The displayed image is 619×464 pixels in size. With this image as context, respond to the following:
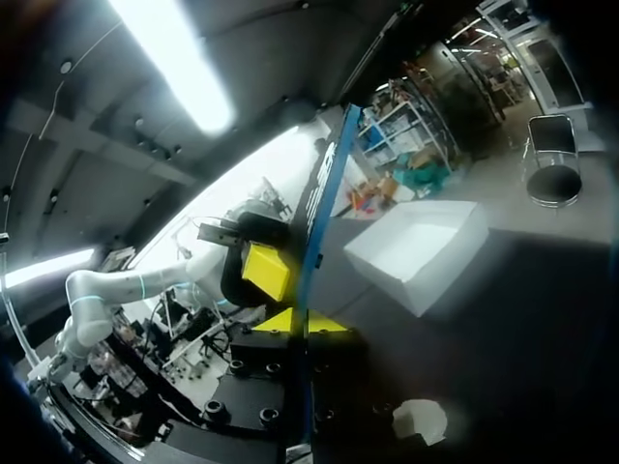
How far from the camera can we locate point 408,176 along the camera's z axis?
2.756 metres

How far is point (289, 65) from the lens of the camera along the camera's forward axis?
104.34 inches

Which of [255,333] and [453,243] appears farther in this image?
[453,243]

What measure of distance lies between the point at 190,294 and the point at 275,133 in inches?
177.91

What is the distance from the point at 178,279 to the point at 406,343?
0.672m

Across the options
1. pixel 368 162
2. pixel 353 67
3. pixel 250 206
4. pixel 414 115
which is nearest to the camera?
pixel 250 206

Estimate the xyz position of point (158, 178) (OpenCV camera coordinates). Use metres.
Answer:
(-3.088, -1.195, 3.435)

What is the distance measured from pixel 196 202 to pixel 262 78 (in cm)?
299.8

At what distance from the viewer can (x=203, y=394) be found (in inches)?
63.60

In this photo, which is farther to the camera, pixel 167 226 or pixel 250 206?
pixel 167 226

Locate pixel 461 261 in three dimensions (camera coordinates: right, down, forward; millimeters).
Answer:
(346, 59, 344)

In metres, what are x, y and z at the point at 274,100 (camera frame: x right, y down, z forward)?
(-0.616, -2.849, 3.629)

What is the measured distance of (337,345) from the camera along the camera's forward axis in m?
0.074

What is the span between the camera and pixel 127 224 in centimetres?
367.0

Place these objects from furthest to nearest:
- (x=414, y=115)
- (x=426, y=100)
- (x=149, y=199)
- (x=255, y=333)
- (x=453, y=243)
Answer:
(x=149, y=199)
(x=414, y=115)
(x=426, y=100)
(x=453, y=243)
(x=255, y=333)

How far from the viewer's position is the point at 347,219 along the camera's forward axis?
139.0 cm

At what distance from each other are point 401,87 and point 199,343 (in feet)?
17.539

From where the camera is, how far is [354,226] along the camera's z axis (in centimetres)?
116.3

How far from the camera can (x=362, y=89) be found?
155.79 inches

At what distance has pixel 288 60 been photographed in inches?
98.65

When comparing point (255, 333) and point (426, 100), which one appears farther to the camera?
point (426, 100)

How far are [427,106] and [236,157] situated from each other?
396.9 cm

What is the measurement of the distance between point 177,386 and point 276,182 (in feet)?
14.654
